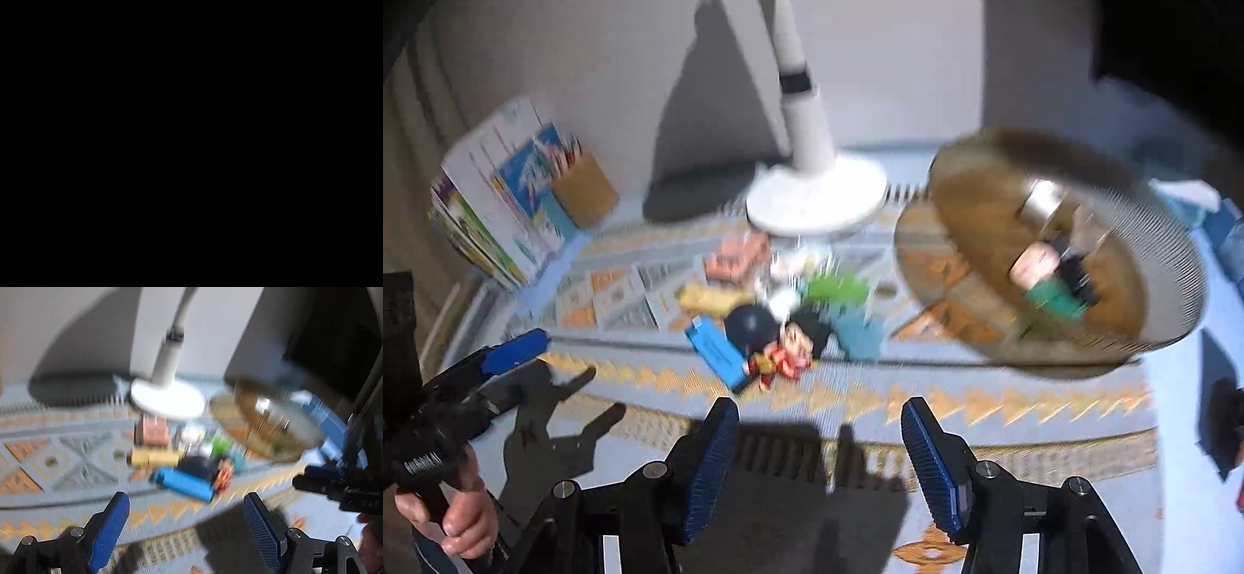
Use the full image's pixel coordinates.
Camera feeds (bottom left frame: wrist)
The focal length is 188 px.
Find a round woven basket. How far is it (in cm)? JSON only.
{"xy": [266, 421], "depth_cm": 31.8}
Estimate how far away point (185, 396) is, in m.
0.39
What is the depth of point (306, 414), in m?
0.46
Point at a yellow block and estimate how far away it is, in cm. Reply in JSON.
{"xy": [154, 456], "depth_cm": 25.6}
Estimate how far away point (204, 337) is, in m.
0.40
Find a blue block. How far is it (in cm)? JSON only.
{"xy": [183, 484], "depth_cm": 23.6}
